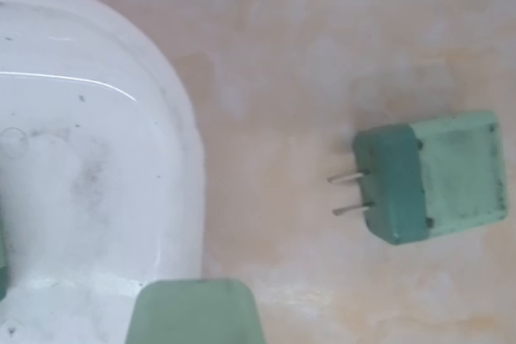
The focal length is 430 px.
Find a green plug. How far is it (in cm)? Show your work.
Position in the image: (431, 167)
Opposite edges: (408, 124), (427, 238)
Span in the image = √((427 - 408)² + (238 - 124)²) = 116 px
Real span ≈ 4.0 cm
Distance from the camera = focal length × real span / span in the image = 430 × 4.0 / 116 = 14.8 cm
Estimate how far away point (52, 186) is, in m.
0.184
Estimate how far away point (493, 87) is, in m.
0.178
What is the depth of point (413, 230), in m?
0.158
